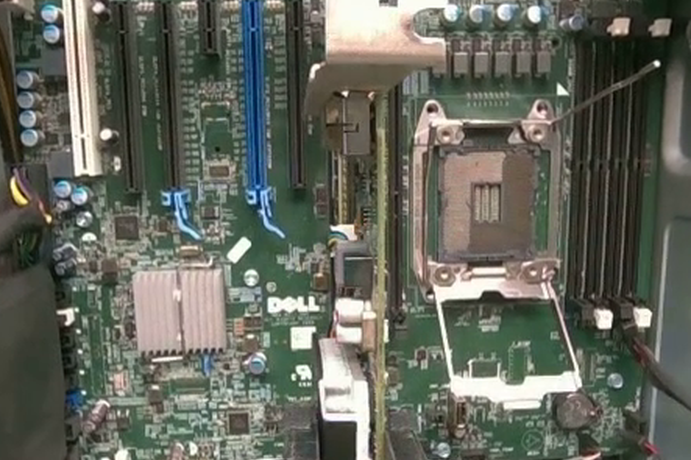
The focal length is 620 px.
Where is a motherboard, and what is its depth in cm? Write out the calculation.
Pixel: (173, 41)
Endpoints: (53, 202), (655, 158)
Size in the image = √((655 - 53)² + (202 - 158)²) = 604 px
Physical size ≈ 30.4 cm
Depth = focal length × physical size / size in the image = 620 × 30.4 / 604 = 31.2 cm
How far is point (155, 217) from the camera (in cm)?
30.8
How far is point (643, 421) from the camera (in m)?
0.332
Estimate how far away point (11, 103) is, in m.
0.288
